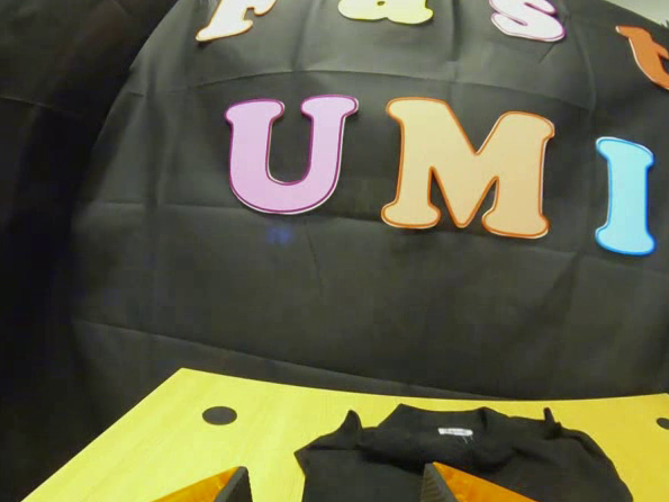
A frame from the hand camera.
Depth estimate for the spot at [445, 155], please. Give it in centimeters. Around 65.7 cm.
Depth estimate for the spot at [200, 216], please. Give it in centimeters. Around 76.5 cm.
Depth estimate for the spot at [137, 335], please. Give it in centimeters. Around 77.9 cm.
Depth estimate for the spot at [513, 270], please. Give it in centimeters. Around 64.0 cm.
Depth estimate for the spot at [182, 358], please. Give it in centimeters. Around 78.2 cm.
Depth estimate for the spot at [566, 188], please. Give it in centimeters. Around 60.7 cm.
